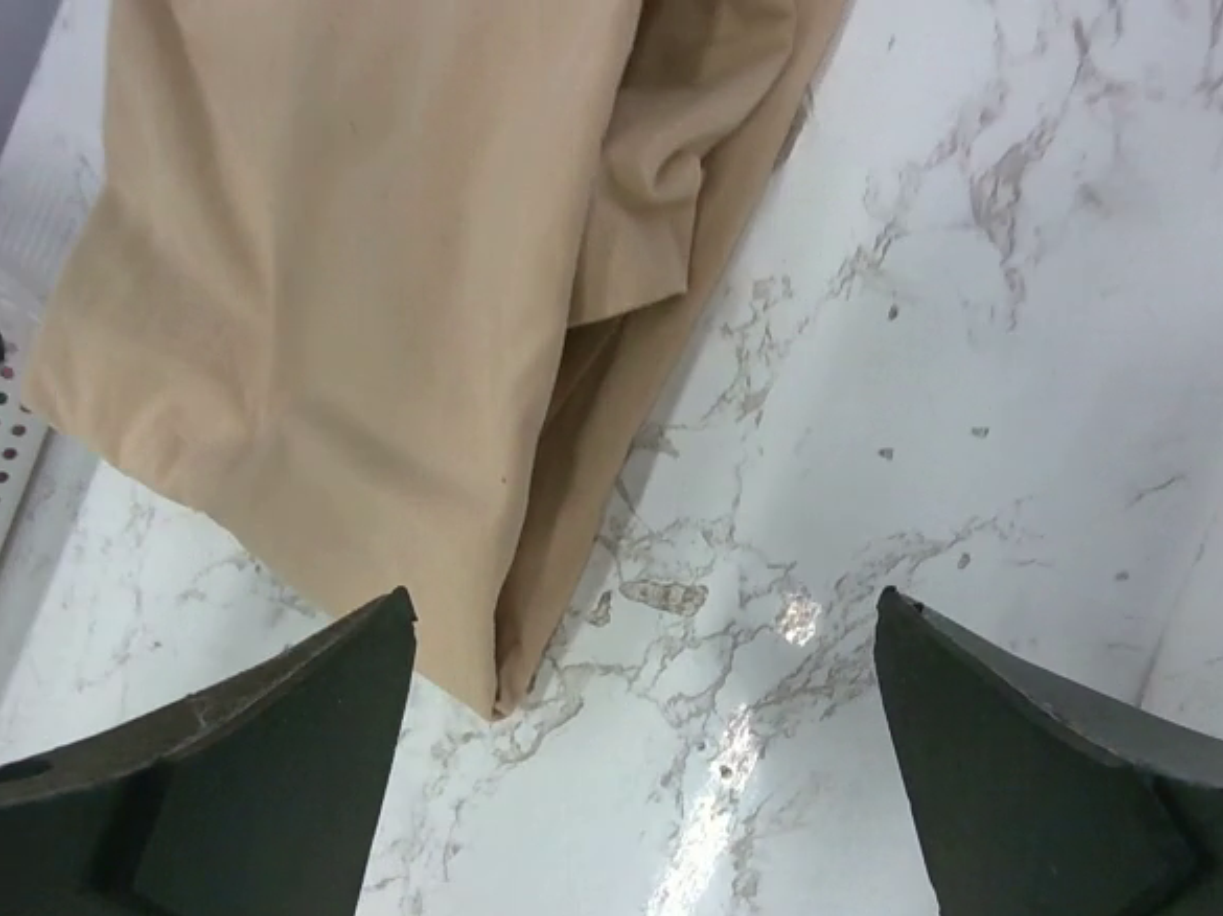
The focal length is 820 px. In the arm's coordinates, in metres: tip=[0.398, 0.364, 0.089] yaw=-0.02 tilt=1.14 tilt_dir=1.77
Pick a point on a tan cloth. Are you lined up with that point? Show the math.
Tan cloth: pixel (366, 208)
Spot straight below the gripper: (767, 640)
Gap right in the picture ≈ -0.108 m
Gap up in the picture ≈ 0.133 m
Picture right, in the arm's axes = (cos(yaw), sin(yaw)) = (cos(-0.02), sin(-0.02)) = (1.000, -0.020)
Picture up, in the arm's axes = (-sin(yaw), cos(yaw)) = (0.020, 1.000)
Move = gap right × picture right + gap up × picture up = -0.108 × (1.000, -0.020) + 0.133 × (0.020, 1.000) = (-0.105, 0.135) m
Goal = tip + move = (0.398, 0.364) + (-0.105, 0.135) = (0.293, 0.499) m
Length of the move = √((-0.105)² + 0.135²) = 0.171 m
Lined up (within 0.02 m)? 0.171 ≥ 0.02, so no
